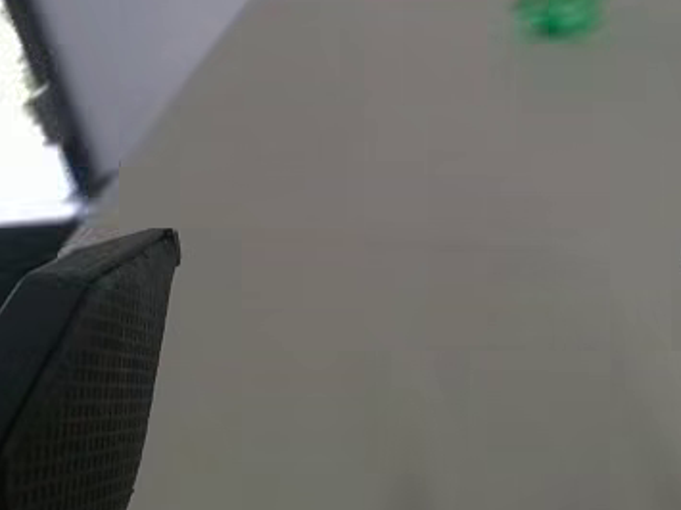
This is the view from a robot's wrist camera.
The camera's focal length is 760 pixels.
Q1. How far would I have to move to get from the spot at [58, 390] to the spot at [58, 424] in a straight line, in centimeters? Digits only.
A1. 0.3

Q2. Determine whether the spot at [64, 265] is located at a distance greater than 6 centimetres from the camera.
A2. Yes

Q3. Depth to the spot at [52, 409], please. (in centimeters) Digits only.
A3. 6.6

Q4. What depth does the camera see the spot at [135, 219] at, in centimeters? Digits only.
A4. 39.9

